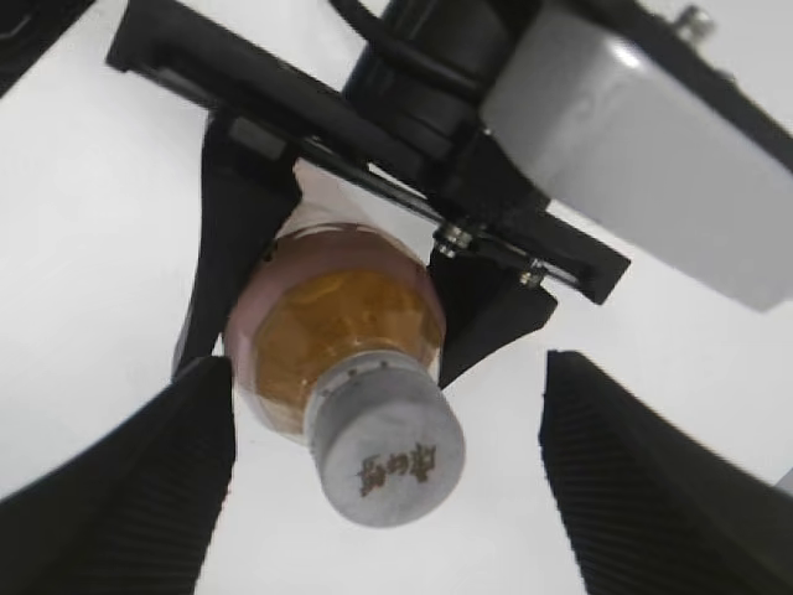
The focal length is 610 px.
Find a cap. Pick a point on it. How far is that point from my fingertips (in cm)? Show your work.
Where the fingertips would meet: pixel (393, 402), depth ~ 12.1 cm
Cap: pixel (384, 433), depth ~ 11.6 cm
Forward = object depth - fingertip depth = 11.6 - 12.1 = -0.5 cm
Right of the fingertips ~ -0.2 cm
Down from the fingertips ~ 0.5 cm
Total distance = sqrt(forward**2 + right**2 + down**2) = sqrt((-0.5)**2 + (-0.2)**2 + 0.5**2) = 0.7 cm
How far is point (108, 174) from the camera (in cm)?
29.2
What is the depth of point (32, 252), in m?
0.291
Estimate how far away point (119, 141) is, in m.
0.290
